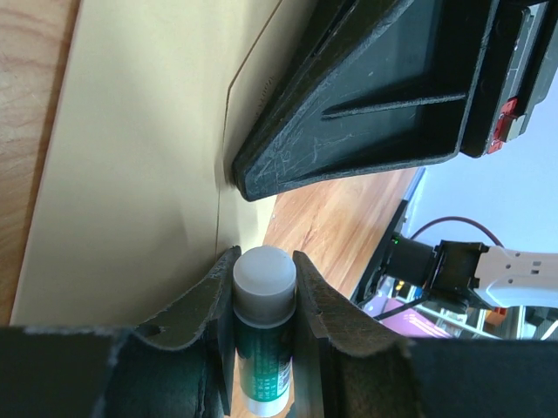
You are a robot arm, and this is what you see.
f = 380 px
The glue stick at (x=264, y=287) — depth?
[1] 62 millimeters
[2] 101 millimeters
[2]
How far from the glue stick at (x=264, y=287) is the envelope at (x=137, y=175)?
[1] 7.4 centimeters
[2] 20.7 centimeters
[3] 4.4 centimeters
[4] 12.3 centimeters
[3]
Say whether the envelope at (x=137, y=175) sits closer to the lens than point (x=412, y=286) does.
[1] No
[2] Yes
[2]
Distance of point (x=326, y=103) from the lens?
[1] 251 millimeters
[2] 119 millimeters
[2]
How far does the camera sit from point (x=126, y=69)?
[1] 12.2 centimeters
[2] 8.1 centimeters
[2]
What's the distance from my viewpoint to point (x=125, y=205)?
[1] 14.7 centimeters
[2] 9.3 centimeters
[2]
